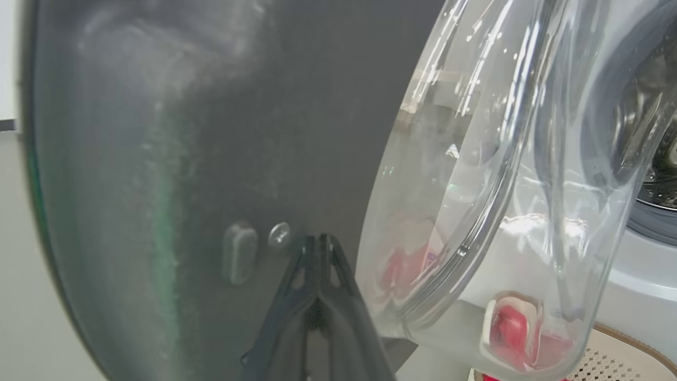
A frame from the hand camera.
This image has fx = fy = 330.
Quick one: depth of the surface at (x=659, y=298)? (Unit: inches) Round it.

17 inches

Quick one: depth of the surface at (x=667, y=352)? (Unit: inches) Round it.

18 inches

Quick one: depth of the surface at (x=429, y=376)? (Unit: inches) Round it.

21 inches

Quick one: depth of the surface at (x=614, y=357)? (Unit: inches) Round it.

19 inches

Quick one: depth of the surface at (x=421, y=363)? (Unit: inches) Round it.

22 inches

